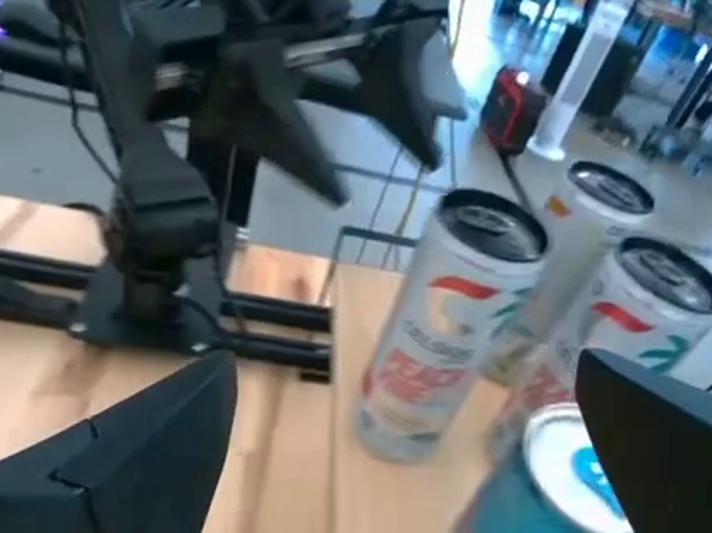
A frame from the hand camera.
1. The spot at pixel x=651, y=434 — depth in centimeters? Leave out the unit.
8.3
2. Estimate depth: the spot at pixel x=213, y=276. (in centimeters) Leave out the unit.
57.6
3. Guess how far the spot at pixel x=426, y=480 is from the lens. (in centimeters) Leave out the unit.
32.0
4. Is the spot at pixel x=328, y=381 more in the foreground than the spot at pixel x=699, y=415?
No.
